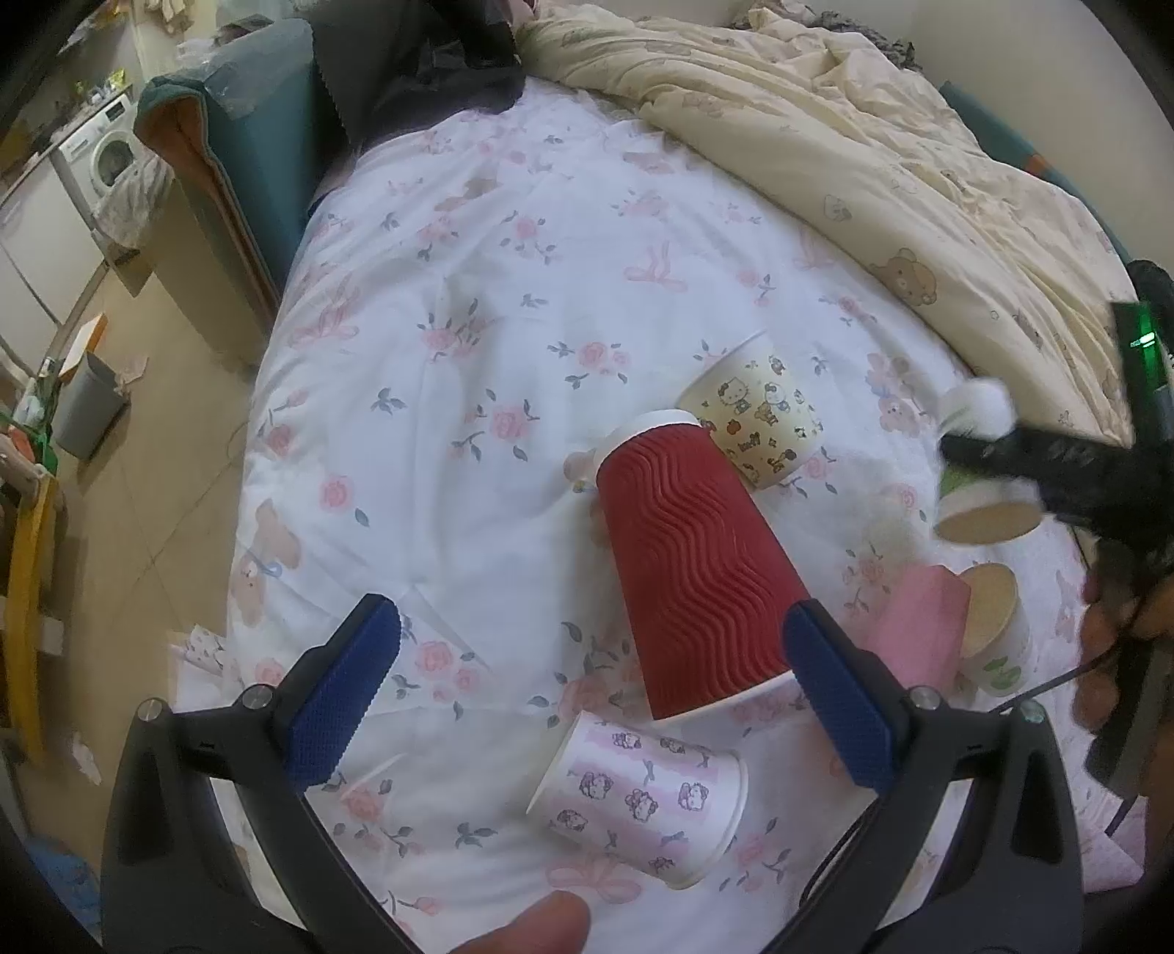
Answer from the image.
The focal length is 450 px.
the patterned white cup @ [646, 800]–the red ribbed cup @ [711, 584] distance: 85mm.
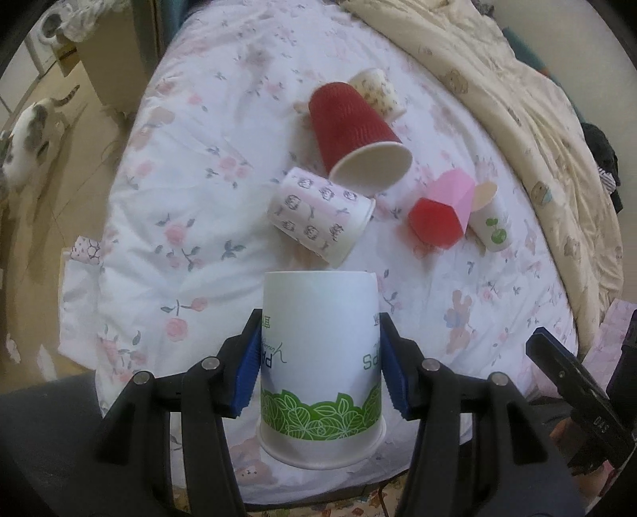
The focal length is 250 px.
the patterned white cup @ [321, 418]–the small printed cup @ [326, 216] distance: 135mm.
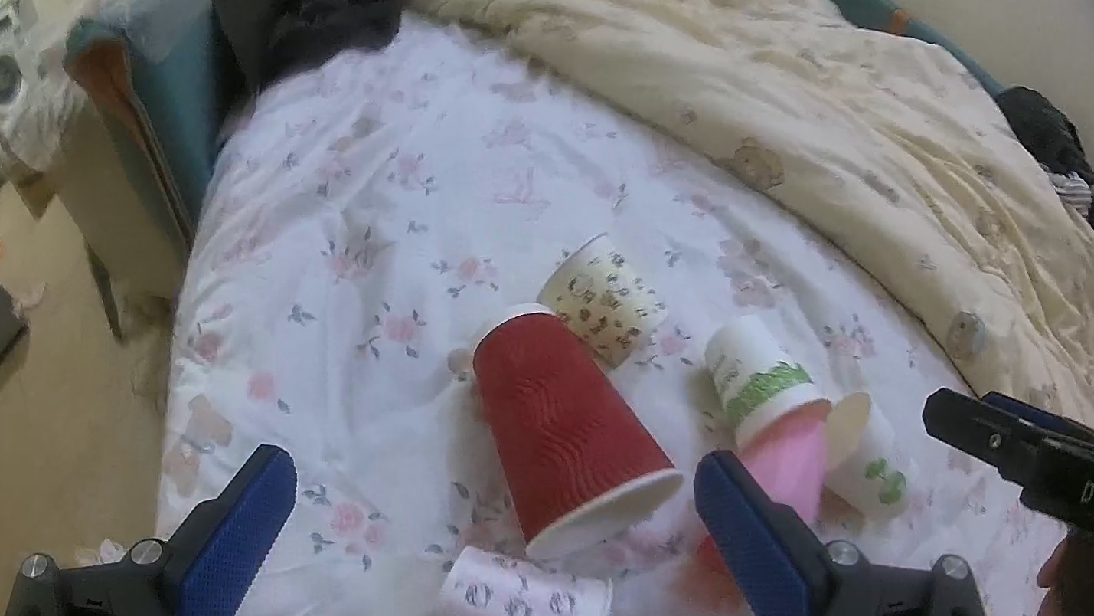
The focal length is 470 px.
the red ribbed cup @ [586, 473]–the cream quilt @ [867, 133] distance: 572mm.
